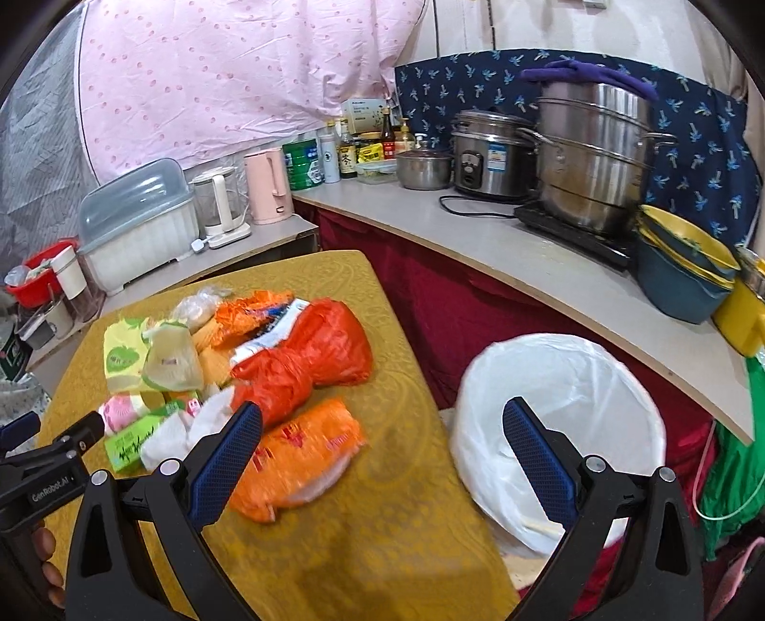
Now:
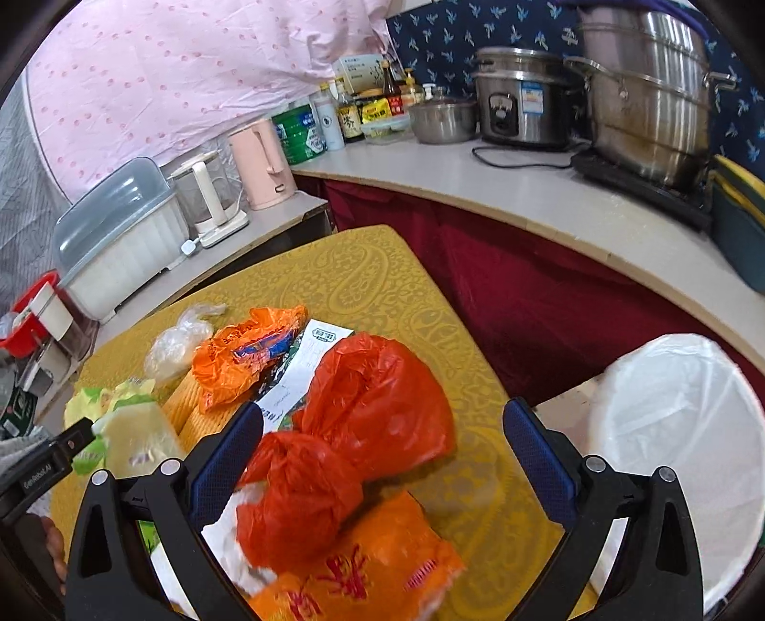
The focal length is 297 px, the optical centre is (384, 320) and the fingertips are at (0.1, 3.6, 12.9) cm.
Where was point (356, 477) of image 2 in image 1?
[310, 373]
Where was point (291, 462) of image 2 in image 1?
[274, 357]
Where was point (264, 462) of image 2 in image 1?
[258, 361]
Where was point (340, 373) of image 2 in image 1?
[310, 315]
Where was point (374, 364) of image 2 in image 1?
[328, 312]
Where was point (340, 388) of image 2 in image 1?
[309, 324]
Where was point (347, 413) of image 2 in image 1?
[311, 336]
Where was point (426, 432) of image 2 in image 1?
[353, 353]
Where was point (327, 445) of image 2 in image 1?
[296, 352]
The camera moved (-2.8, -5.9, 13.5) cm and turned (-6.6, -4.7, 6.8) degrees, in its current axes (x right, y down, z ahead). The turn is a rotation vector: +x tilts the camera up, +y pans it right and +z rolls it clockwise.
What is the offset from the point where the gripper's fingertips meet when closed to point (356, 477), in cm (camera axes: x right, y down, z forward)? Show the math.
In image 1: (310, 373)
Lens distortion: too large to triangulate
Estimated depth: about 14.2 cm
Right of the camera: about -1.5 cm
Down from the camera: about 8.4 cm
Offset = (right, down, depth) - fingertips = (-1.5, 8.4, 14.2) - (0.1, 3.6, 12.9) = (-1.6, 4.8, 1.3) cm
Is that point where the fingertips would close? no
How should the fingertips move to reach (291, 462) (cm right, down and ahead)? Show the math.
In image 1: (274, 357)
Lens distortion: too large to triangulate
Estimated depth: about 13.7 cm
Right of the camera: about -4.9 cm
Down from the camera: about 7.4 cm
Offset = (right, down, depth) - fingertips = (-4.9, 7.4, 13.7) - (0.1, 3.6, 12.9) = (-5.0, 3.8, 0.8) cm
Is that point where the fingertips would close? no
